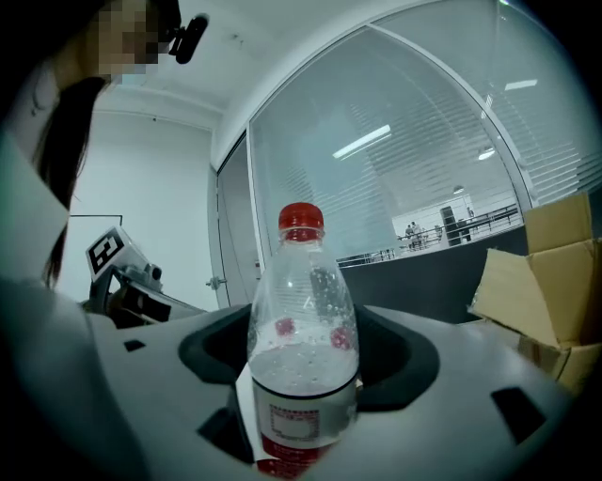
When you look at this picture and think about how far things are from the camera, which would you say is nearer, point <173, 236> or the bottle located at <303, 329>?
bottle located at <303, 329>
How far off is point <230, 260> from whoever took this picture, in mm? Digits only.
1863
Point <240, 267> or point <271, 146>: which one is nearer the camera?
point <271, 146>
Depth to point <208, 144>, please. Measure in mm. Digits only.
1657
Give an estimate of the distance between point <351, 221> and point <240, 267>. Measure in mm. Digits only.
1817
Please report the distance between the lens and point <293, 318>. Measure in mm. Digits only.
69
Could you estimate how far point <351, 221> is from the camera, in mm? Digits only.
572
